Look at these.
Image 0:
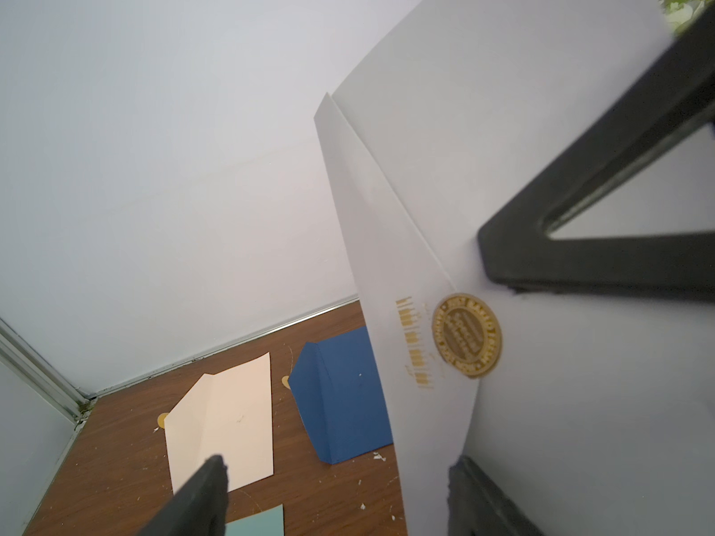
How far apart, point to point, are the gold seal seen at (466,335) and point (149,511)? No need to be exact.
478 millimeters
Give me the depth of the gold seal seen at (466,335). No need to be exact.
85 millimeters
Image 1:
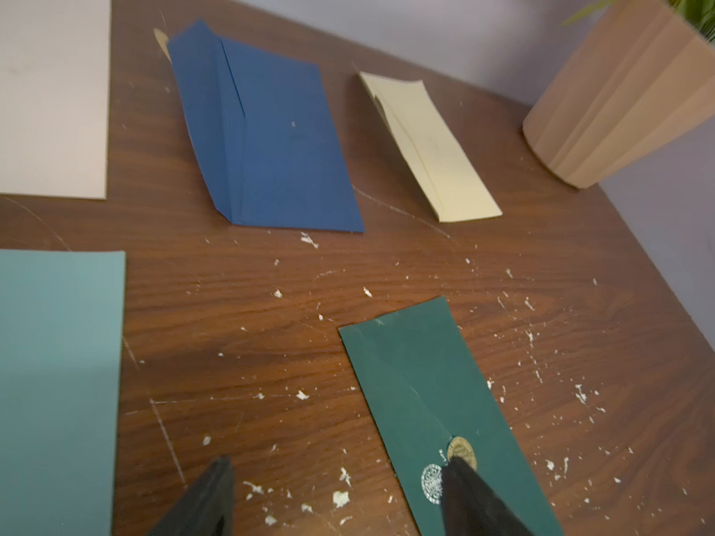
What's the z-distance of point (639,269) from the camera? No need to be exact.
503 millimeters
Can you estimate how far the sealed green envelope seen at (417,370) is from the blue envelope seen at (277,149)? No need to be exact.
210 millimeters
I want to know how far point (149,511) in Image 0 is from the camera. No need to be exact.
343 millimeters
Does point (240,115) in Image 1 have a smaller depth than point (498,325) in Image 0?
no
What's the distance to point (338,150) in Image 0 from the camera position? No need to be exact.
129 millimeters
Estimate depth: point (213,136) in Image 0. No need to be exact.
464 millimeters
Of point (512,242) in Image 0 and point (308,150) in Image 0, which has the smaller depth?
point (512,242) in Image 0
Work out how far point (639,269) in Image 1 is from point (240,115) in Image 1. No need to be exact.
602 millimeters
